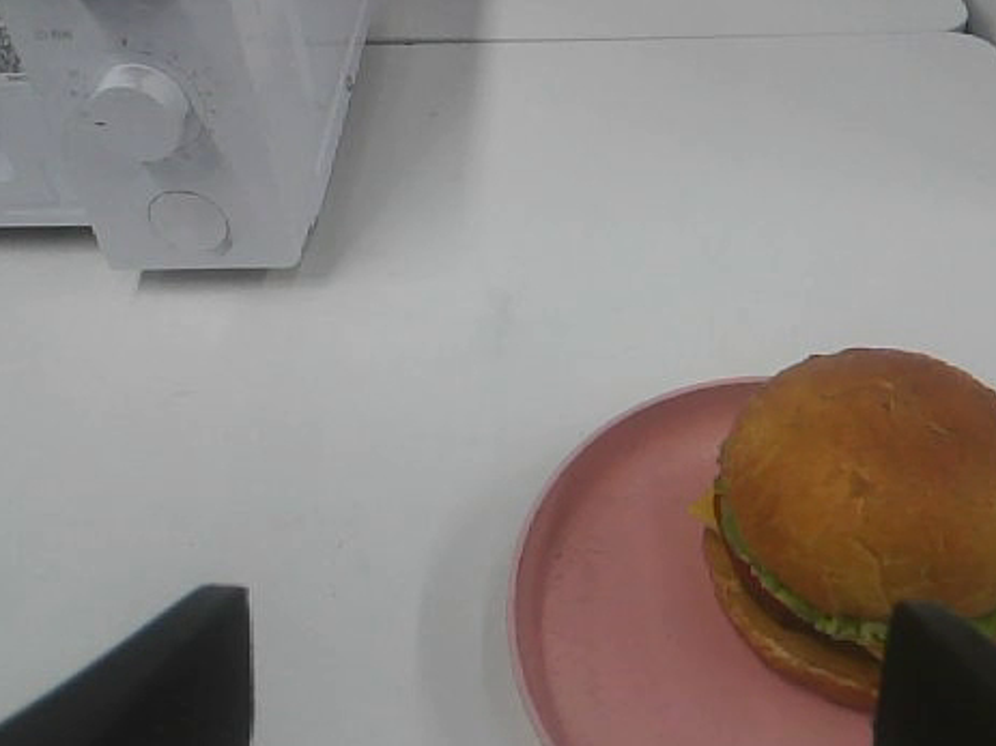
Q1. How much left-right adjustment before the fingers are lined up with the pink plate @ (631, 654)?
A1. 2.4cm right

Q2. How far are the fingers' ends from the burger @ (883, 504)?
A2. 22.1cm

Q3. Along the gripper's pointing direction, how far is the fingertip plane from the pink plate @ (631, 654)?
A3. 22.4cm

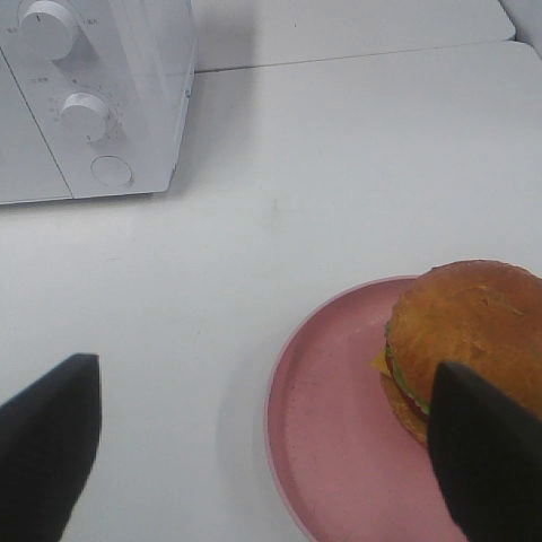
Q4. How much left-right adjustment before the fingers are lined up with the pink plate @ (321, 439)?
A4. 3.5cm right

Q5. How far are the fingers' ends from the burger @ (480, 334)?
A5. 20.0cm

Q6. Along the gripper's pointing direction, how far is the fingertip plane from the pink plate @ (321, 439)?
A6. 18.8cm

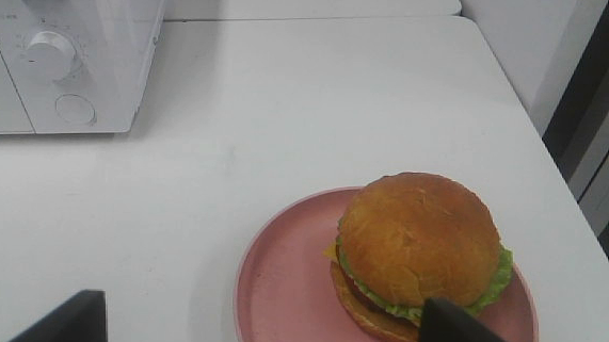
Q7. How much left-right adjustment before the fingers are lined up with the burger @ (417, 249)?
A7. 9.4cm right

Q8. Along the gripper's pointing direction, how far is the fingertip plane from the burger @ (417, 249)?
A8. 18.5cm

